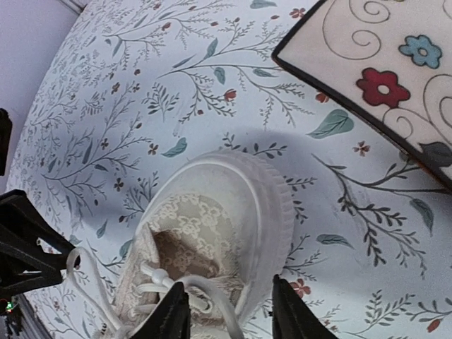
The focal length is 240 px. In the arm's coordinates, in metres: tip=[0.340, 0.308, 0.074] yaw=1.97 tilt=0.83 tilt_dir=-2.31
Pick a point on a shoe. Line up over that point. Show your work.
Shoe: pixel (214, 232)
Where the gripper would land: (248, 283)
Error right in the image ≈ -0.019 m
Error up in the image ≈ 0.027 m
Image right, in the arm's axes = (cos(yaw), sin(yaw)) = (cos(1.97), sin(1.97)) = (-0.389, 0.921)
Image up, in the arm's axes = (-sin(yaw), cos(yaw)) = (-0.921, -0.389)
Move = error right × image right + error up × image up = -0.019 × (-0.389, 0.921) + 0.027 × (-0.921, -0.389) = (-0.017, -0.028) m
New position = tip + move = (0.340, 0.308) + (-0.017, -0.028) = (0.323, 0.280) m
Length of the move = √((-0.017)² + (-0.028)²) = 0.033 m
Already lined up (within 0.02 m)? 0.033 ≥ 0.02, so no
